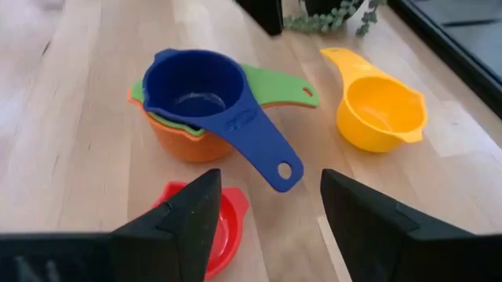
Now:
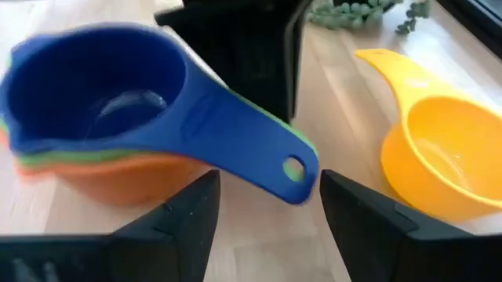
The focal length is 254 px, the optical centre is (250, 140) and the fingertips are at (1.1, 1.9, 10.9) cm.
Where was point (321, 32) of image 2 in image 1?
[299, 36]
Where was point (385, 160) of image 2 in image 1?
[337, 119]
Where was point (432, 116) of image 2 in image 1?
[367, 90]
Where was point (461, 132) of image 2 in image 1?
[385, 98]
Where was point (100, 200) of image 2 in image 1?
[168, 153]
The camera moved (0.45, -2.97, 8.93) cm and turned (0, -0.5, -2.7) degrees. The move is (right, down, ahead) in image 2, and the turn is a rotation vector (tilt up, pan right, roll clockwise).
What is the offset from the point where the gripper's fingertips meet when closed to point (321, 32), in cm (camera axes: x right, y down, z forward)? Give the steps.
Same point in image 1: (299, 36)
Lens distortion: small
Without the rotation = (299, 36) rotated by (0, 0.5, 2.7) degrees = (306, 38)
Shift in x = 306 − 321 = -15 px
Pixels from centre = 306 − 250 = 56 px
Depth = (focal length × move right − pixels from centre × move ahead) / shift = (254 × 0.45 − 56 × 8.93) / (-15) = (114.3 − 500.08) / (-15) = -385.78 / (-15) = 25.7 cm
Right of the camera = (x − centre x) × depth / focal length = (321 − 250) × 25.7 / 254 = 7.2 cm
Down from the camera = (y − centre y) × depth / focal length = (32 − 140) × 25.7 / 254 = -10.9 cm
From the fingertips = (right, down, depth) − fingertips = (7.2, -10.9, 25.7) − (1.1, 1.9, 10.9) = (6.1, -12.8, 14.8) cm
Would the fingertips close on that exact spot? no
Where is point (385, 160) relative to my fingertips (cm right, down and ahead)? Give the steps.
Same point in image 1: (337, 119)
Lens distortion: small
Without the rotation = (337, 119) rotated by (0, 0.5, 2.7) degrees = (340, 123)
Shift in x = 340 − 385 = -45 px
Pixels from centre = 340 − 250 = 90 px
Depth = (focal length × move right − pixels from centre × move ahead) / shift = (254 × 0.45 − 90 × 8.93) / (-45) = (114.3 − 803.7) / (-45) = -689.4 / (-45) = 15.3 cm
Right of the camera = (x − centre x) × depth / focal length = (385 − 250) × 15.3 / 254 = 8.1 cm
Down from the camera = (y − centre y) × depth / focal length = (160 − 140) × 15.3 / 254 = 1.2 cm
From the fingertips = (right, down, depth) − fingertips = (8.1, 1.2, 15.3) − (1.1, 1.9, 10.9) = (7.0, -0.7, 4.4) cm
Would the fingertips close on that exact spot? no
